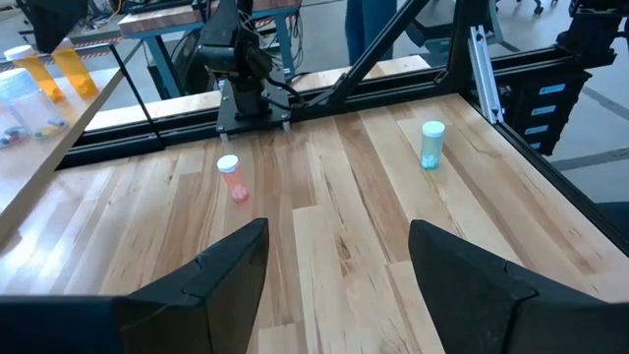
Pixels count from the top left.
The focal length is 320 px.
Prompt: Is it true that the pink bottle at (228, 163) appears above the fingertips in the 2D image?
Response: yes

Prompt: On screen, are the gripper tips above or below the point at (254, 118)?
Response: below

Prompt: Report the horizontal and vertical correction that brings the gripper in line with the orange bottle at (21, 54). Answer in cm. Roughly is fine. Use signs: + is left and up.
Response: (33, 7)

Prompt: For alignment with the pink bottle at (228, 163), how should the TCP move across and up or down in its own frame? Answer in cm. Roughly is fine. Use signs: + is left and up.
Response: (12, -6)

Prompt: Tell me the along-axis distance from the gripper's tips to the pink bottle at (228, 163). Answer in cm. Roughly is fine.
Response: 27

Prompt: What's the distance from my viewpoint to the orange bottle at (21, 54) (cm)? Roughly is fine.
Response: 34

